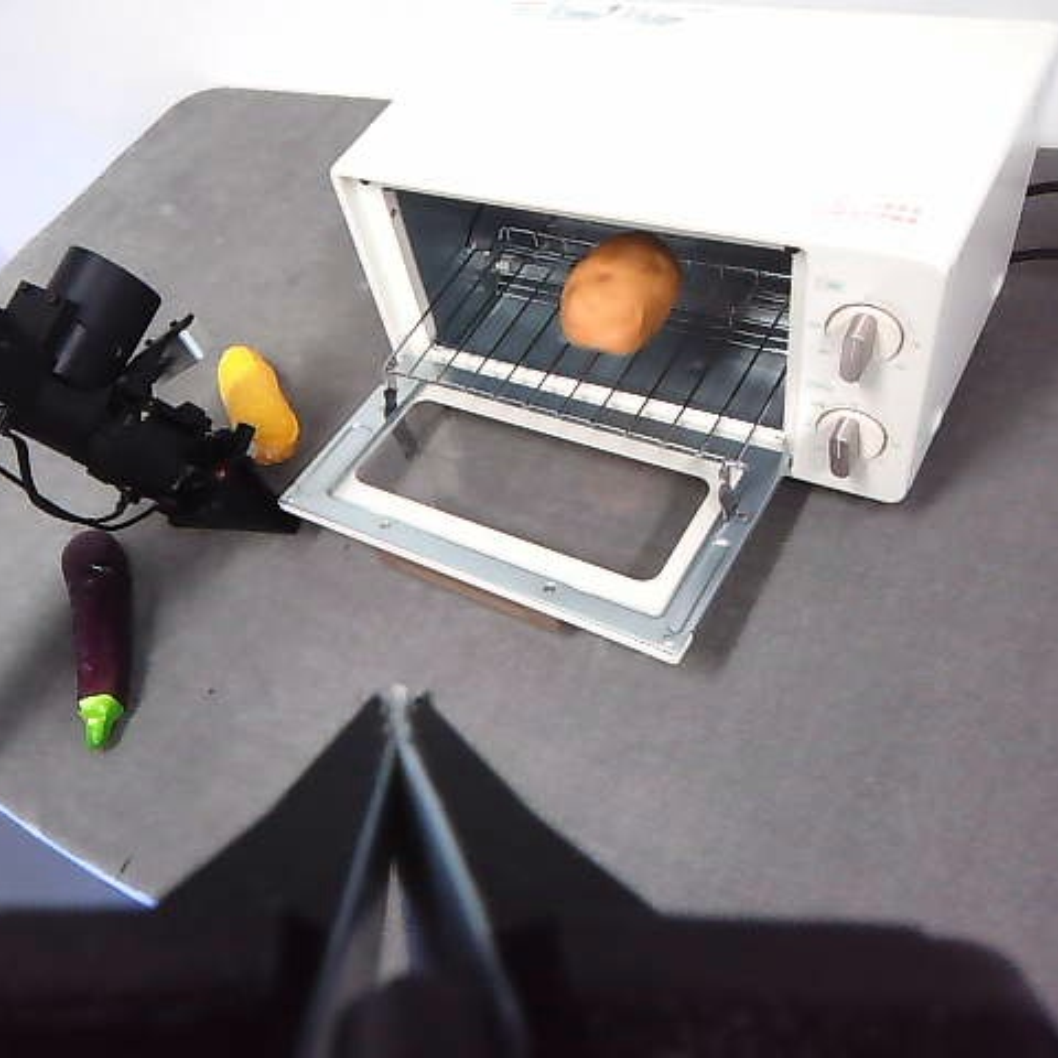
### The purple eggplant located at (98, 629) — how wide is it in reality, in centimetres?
I'd estimate 3.8 cm.

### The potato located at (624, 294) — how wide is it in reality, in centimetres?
I'd estimate 8.1 cm.

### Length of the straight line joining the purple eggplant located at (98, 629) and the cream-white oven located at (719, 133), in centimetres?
Somewhere around 48.6 cm.

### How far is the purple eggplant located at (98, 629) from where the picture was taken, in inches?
About 26.2 in from the camera.

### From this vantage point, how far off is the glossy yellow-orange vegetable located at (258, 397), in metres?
0.761 m.

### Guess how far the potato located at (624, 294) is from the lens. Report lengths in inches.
It's roughly 23.1 in from the lens.

